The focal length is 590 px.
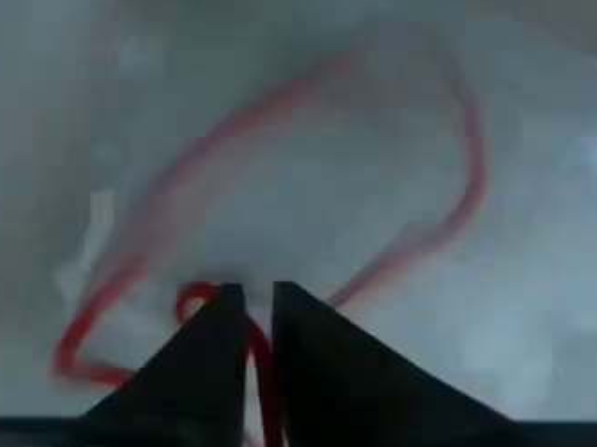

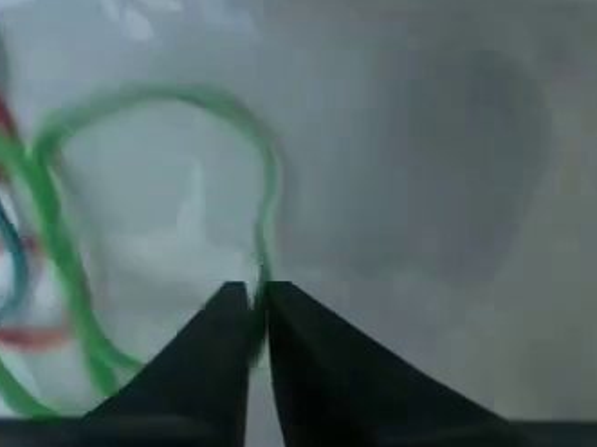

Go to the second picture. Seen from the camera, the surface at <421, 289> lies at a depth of 5 inches.
